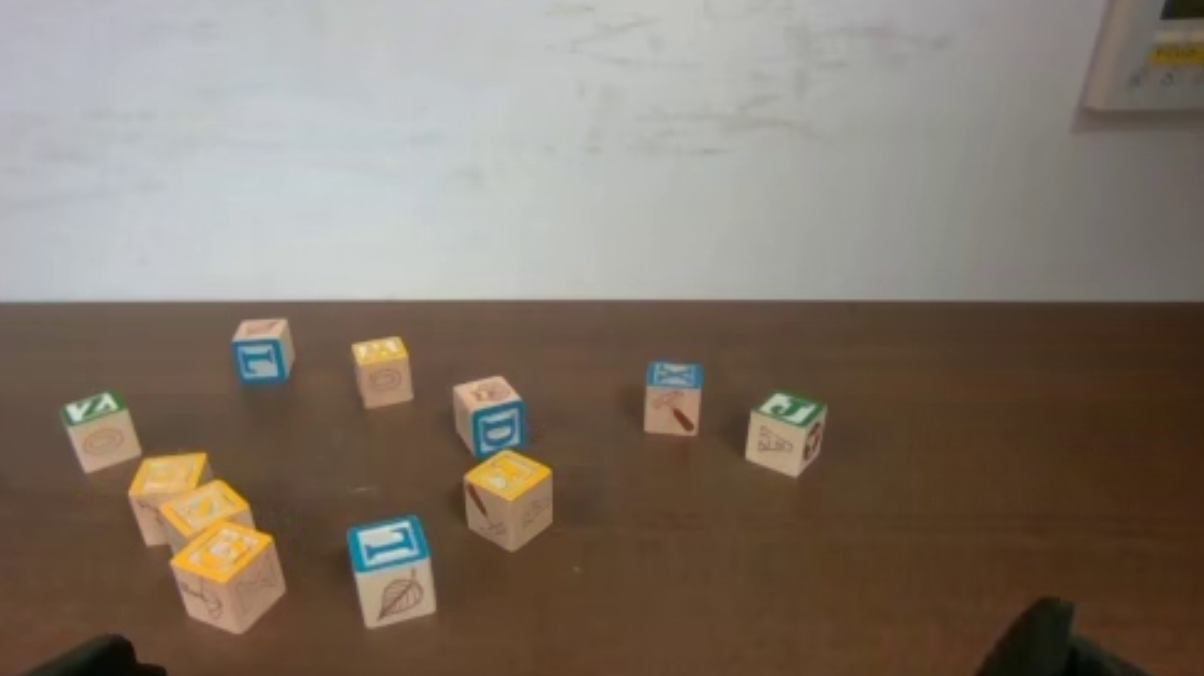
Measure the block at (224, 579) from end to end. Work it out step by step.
Real size ≈ 4.8 cm
Edges: (189, 615), (268, 536)
Apparent size = √((268 − 189)² + (615 − 536)²) = 112 px
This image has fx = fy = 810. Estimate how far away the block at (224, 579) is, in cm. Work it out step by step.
Distance = focal length × real size ÷ apparent size = 810 × 4.8 ÷ 112 = 34.7 cm
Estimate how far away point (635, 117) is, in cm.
55.7
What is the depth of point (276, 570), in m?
0.34
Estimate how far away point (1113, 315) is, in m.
0.58
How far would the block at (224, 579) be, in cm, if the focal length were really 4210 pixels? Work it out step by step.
Distance = focal length × real size ÷ apparent size = 4210 × 4.8 ÷ 112 = 180.4 cm
